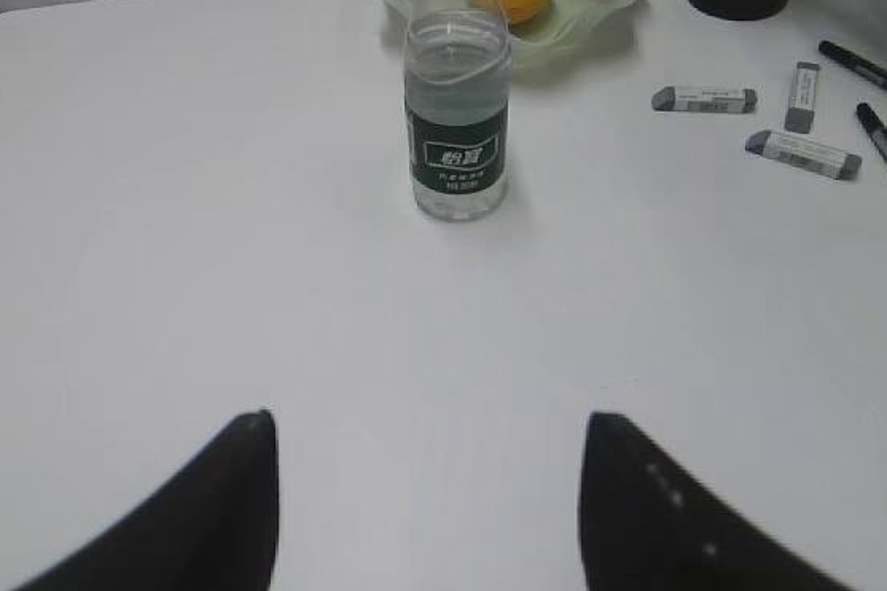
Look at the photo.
Seen from the gripper's frame, the fingertips reach the bottle located at (457, 35) by moving 20 millimeters to the right, 38 millimeters up and 313 millimeters forward.
